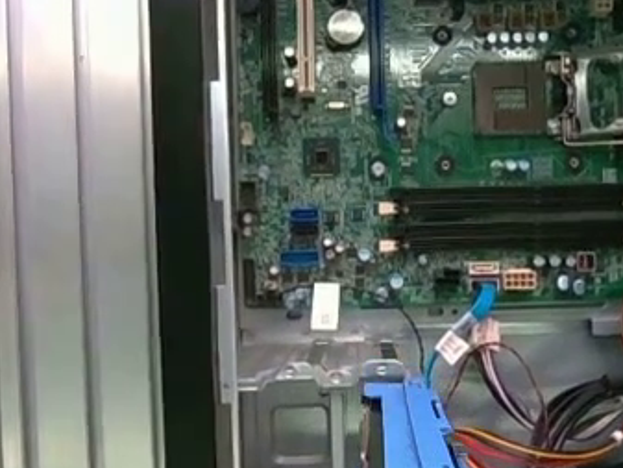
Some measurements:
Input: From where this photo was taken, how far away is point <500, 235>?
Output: Roughly 41.3 centimeters.
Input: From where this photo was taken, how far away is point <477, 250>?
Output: Roughly 41.6 centimeters.
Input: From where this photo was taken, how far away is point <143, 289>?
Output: Roughly 45.4 centimeters.
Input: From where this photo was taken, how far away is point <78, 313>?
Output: Roughly 45.6 centimeters.
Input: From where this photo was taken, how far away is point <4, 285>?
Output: Roughly 45.9 centimeters.
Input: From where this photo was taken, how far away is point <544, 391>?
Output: Roughly 42.5 centimeters.
